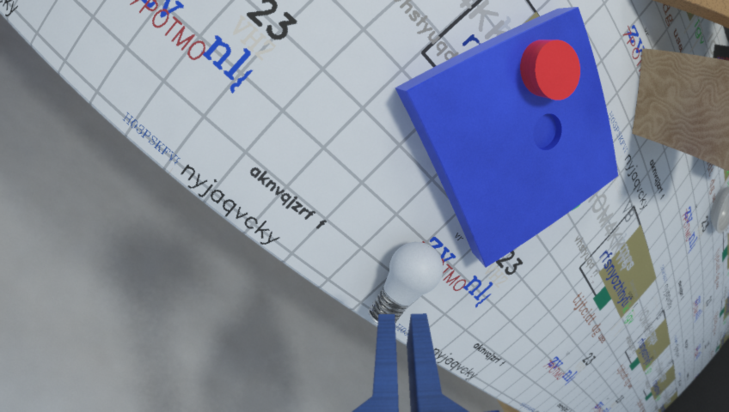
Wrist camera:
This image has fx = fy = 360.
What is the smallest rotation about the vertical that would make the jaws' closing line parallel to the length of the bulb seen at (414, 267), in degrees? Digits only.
58

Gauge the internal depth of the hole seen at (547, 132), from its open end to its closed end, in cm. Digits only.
0.5

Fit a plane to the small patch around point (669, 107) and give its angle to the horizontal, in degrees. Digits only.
90

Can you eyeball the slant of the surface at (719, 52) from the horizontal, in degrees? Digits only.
90

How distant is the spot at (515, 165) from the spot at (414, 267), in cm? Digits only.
7.0

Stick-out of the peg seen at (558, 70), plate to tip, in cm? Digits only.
1.2

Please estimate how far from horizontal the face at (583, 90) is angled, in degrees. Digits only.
0

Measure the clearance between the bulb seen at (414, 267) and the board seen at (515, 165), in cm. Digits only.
1.9

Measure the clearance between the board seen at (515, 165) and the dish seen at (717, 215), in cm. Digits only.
20.4

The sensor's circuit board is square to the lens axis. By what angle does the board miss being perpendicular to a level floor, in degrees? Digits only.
65

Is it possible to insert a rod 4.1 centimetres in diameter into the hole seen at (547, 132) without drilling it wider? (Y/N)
N.

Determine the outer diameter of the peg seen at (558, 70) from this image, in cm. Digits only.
2.8

